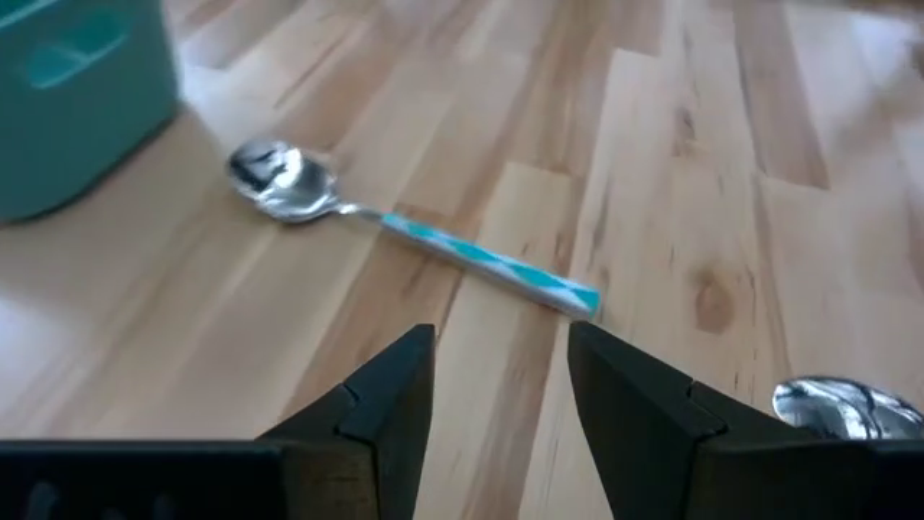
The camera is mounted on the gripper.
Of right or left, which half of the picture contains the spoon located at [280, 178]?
Left

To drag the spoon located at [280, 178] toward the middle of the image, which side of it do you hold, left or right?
Right

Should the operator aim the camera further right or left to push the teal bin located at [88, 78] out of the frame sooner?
Right

